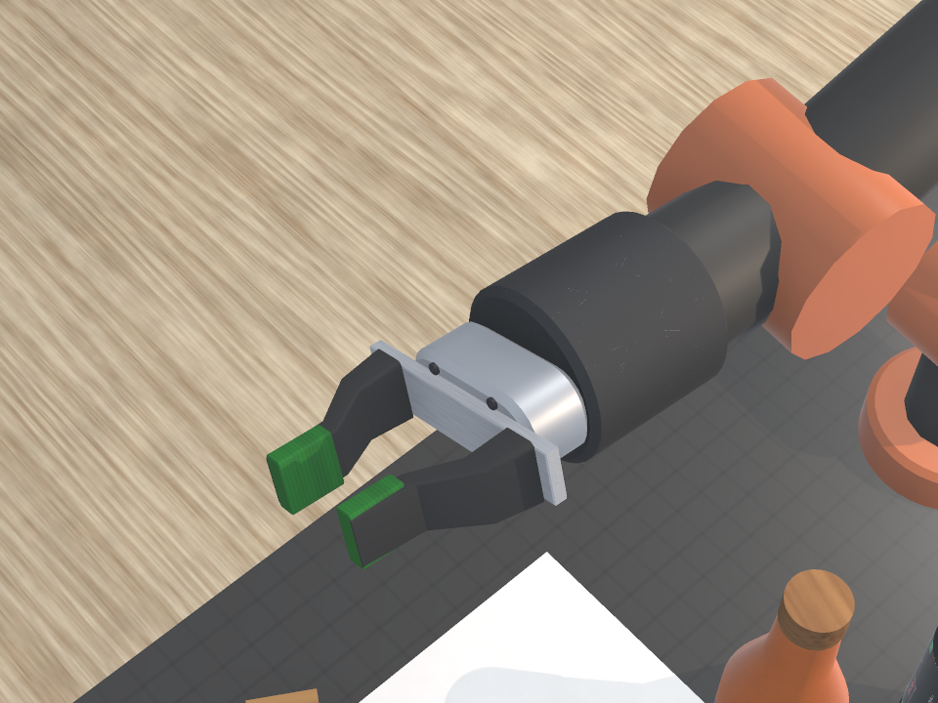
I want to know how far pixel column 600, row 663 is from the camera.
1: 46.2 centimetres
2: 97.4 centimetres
2
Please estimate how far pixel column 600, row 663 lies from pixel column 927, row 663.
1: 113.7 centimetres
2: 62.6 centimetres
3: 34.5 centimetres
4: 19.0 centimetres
4
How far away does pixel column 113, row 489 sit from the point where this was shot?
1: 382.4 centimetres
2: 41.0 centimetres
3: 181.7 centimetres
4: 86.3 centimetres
3
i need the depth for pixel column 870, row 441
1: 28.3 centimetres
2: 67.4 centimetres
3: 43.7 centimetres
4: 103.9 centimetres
4
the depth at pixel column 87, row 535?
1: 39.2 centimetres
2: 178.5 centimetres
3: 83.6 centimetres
2
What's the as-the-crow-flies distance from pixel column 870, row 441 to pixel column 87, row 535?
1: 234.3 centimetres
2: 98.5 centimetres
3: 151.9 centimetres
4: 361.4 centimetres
2
